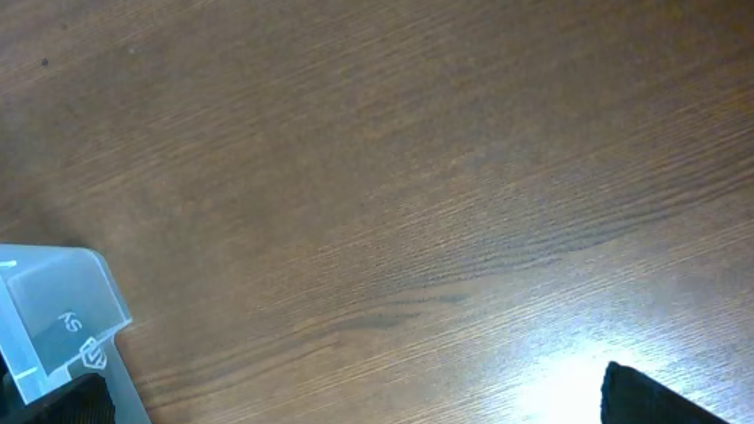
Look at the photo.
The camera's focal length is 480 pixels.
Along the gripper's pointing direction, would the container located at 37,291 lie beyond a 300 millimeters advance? nope
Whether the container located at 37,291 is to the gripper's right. nope
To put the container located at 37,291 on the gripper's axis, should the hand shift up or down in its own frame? down
